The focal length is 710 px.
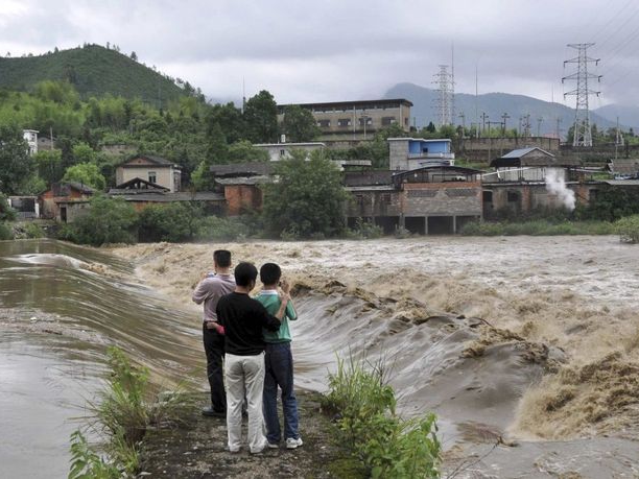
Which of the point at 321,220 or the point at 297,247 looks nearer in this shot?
the point at 297,247

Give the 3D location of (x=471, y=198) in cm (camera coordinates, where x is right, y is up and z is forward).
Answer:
(1138, 305, 5336)

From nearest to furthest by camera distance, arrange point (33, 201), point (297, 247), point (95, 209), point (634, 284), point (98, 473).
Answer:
point (98, 473) → point (634, 284) → point (297, 247) → point (95, 209) → point (33, 201)

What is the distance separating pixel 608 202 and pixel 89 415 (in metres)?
51.6

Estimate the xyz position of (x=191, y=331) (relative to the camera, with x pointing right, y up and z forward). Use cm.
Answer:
(-282, -203, 1572)

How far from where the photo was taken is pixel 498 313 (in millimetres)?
16115

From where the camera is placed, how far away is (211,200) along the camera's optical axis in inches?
2290

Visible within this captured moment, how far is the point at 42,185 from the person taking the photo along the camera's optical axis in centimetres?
7452

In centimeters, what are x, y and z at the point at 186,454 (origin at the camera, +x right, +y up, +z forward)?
(-118, -190, 630)

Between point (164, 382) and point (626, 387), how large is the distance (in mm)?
5873

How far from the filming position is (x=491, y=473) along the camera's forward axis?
6319 mm

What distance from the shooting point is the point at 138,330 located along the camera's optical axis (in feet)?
46.2

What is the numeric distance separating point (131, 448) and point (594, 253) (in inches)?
1202

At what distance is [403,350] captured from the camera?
1198 centimetres

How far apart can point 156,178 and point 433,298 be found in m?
54.4

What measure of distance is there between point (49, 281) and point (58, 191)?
45.7 m

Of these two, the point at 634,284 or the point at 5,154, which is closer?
the point at 634,284

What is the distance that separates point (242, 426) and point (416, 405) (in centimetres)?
317

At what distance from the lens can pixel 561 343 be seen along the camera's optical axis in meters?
12.4

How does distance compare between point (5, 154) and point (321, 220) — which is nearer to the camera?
point (321, 220)

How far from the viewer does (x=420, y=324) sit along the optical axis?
13089 mm

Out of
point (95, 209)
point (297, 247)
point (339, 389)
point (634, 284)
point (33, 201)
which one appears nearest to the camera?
point (339, 389)

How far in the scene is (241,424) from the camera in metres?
6.75
